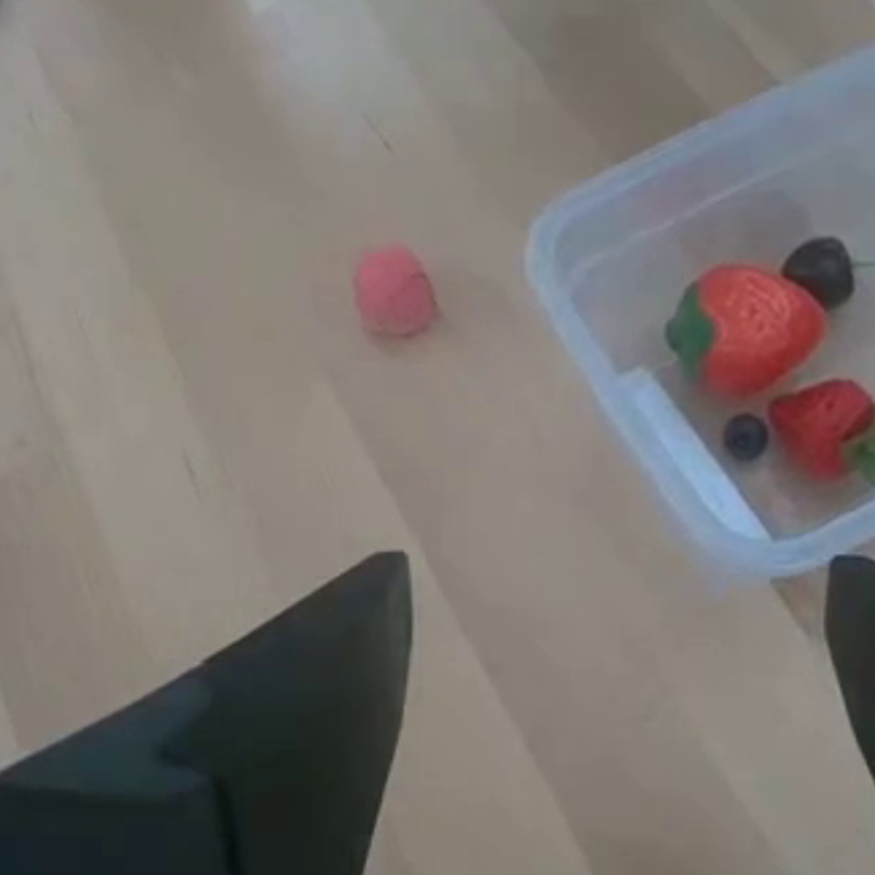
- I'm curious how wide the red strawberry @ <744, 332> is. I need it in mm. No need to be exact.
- 45mm
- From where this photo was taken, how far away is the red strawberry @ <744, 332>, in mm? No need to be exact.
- 282mm
